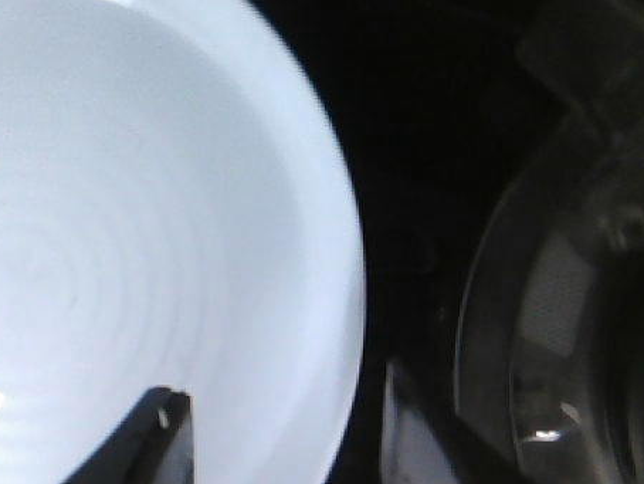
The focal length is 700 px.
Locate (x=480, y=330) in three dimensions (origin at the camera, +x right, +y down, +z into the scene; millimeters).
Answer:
(38, 21, 171)

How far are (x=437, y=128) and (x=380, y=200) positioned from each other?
0.077 ft

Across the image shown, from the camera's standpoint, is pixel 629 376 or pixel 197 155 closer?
pixel 629 376

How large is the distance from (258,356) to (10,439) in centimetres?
7.1

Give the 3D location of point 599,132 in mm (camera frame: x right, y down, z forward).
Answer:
(64, -25, 168)

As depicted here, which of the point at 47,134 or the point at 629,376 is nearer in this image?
the point at 629,376

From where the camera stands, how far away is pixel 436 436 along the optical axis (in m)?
0.092

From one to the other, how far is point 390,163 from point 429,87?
0.022 meters

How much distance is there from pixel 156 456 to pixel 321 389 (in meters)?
0.080

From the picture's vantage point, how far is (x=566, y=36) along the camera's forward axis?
0.146m

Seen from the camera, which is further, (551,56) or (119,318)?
(119,318)

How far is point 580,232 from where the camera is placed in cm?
16.8

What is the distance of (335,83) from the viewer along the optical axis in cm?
18.4

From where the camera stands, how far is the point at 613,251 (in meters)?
0.165

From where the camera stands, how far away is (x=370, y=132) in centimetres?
18.3

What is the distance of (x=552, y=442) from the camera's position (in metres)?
0.166

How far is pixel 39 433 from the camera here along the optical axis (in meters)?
0.180
